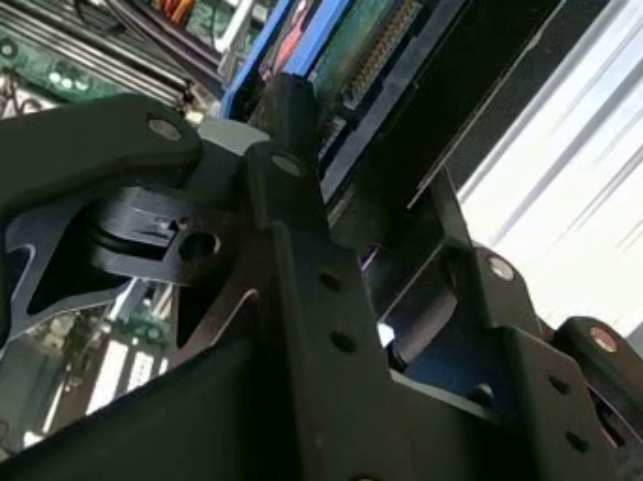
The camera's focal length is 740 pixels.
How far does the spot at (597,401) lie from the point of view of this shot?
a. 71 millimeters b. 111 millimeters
b.
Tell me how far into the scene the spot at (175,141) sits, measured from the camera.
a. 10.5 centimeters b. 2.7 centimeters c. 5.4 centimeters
a.
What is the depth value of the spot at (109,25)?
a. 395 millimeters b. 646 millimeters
a.
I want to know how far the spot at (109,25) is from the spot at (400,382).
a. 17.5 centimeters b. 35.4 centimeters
b.
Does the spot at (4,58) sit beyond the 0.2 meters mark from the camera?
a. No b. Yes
b.
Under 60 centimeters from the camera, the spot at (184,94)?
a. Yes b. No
a.
